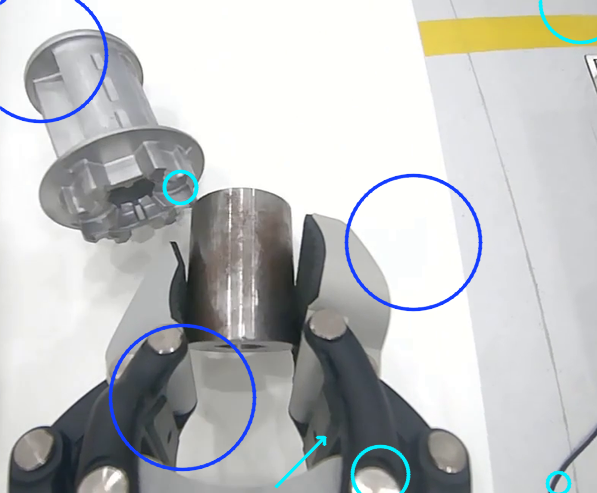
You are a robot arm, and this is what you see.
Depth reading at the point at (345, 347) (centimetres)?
8.4 centimeters
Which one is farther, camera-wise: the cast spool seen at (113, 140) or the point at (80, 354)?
the point at (80, 354)
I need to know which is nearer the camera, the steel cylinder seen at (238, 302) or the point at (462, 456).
the point at (462, 456)
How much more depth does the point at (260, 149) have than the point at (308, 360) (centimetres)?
7.7 centimeters
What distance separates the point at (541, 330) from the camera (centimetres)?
80.6 centimeters
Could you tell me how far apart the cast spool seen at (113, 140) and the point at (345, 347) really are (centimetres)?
8.7 centimeters
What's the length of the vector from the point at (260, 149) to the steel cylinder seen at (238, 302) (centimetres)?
8.5 centimeters
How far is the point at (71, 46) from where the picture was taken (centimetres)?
11.4 centimeters
